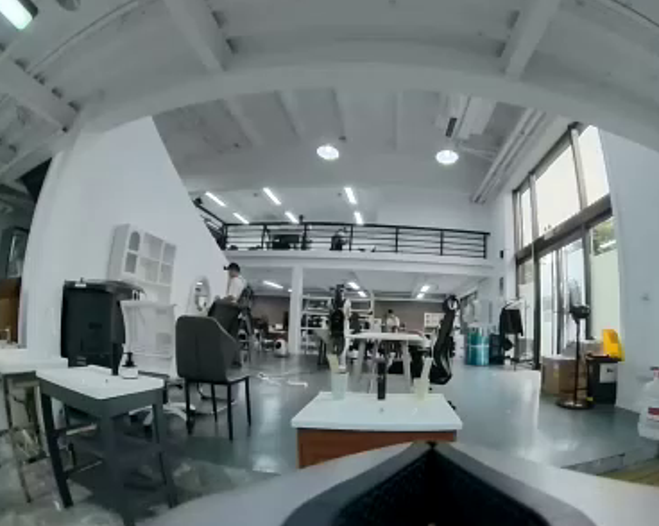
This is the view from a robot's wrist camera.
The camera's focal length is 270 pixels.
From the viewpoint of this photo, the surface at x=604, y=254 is 252cm away.
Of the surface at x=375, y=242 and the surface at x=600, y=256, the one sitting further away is the surface at x=375, y=242.
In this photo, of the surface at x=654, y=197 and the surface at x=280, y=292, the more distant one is the surface at x=280, y=292.
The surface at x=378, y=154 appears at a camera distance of 732cm.
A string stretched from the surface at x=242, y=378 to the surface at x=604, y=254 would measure 451cm.
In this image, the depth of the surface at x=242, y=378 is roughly 188cm.
